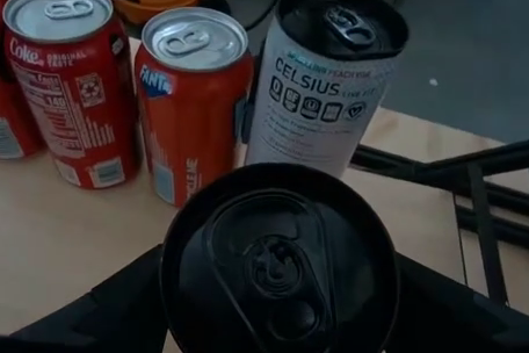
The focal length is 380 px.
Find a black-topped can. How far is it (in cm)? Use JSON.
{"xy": [337, 38], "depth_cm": 14.7}
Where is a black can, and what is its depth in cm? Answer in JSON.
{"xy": [280, 279], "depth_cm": 8.5}
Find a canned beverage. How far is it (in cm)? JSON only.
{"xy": [194, 58], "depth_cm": 18.4}
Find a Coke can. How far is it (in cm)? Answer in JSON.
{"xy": [67, 52], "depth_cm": 18.6}
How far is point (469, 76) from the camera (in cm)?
218.0
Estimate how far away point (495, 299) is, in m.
0.222
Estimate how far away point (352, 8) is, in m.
0.156
